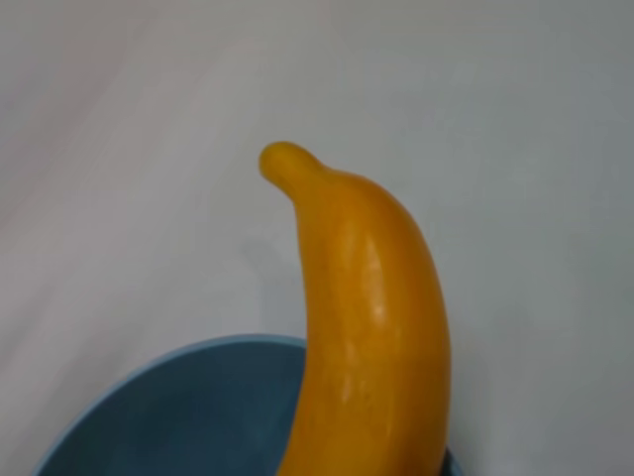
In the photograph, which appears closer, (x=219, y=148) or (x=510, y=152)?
(x=510, y=152)

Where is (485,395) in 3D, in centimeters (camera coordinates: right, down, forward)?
(6.5, 6.3, 24.2)

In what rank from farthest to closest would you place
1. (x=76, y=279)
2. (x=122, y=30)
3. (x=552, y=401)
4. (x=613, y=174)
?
1. (x=122, y=30)
2. (x=76, y=279)
3. (x=613, y=174)
4. (x=552, y=401)

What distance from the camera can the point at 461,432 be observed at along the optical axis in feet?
0.779

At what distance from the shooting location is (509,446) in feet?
0.755

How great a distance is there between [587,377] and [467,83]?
174 millimetres

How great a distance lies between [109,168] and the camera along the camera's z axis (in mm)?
382

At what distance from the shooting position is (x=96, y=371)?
301 mm

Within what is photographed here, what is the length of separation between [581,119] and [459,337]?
131mm

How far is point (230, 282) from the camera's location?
307 millimetres

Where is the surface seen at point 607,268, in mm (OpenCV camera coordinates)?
(120, 12, 257)

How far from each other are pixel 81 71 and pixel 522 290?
14.02 inches

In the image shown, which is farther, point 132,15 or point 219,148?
point 132,15

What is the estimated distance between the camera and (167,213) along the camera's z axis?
34.6 cm

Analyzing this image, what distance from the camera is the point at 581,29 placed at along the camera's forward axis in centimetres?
33.3

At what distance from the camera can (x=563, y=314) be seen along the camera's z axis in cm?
25.1

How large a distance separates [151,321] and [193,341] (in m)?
0.029

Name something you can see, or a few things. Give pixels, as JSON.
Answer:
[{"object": "bowl", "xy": [179, 411]}, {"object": "banana", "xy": [367, 328]}]
